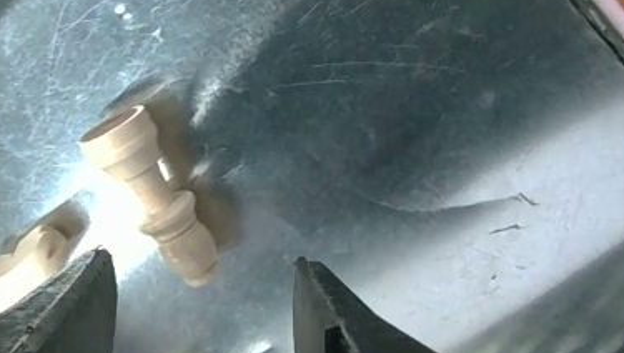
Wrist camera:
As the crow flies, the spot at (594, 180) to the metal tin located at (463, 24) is 4cm.
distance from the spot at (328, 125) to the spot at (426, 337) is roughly 6cm
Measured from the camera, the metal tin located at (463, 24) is 15cm away.
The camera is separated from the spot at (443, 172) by 16cm.
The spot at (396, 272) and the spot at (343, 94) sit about 4cm from each other.
